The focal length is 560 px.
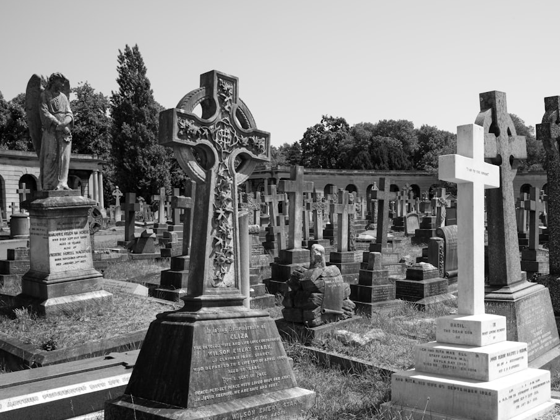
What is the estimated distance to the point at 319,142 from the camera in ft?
258

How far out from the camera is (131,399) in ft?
13.2

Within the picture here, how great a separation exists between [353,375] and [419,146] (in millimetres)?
74486

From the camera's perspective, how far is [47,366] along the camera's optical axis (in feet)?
17.2

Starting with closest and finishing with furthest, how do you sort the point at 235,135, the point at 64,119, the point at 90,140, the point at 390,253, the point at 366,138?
the point at 235,135, the point at 64,119, the point at 390,253, the point at 90,140, the point at 366,138

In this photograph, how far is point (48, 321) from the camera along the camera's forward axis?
770cm

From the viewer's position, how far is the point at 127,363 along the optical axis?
5.21 meters

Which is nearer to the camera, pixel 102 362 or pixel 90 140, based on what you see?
pixel 102 362

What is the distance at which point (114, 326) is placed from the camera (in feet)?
24.8

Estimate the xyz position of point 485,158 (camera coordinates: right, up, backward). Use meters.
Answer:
(2.34, 0.59, -6.30)

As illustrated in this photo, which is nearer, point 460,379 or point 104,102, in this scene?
point 460,379

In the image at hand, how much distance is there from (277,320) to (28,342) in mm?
3237

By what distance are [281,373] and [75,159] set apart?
44618 millimetres

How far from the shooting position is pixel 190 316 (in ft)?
13.7

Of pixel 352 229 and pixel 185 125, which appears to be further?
pixel 352 229

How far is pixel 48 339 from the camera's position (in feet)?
22.6

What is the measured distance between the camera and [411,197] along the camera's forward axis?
131ft

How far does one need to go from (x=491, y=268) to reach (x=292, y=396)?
10.5 feet

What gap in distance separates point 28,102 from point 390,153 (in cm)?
6587

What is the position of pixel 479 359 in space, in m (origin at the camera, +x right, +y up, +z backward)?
(1.50, -1.13, -4.15)

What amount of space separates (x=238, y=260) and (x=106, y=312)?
4209 millimetres

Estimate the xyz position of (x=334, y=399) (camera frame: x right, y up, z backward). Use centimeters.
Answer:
(50, -176, -512)

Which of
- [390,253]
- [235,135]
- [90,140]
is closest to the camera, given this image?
[235,135]
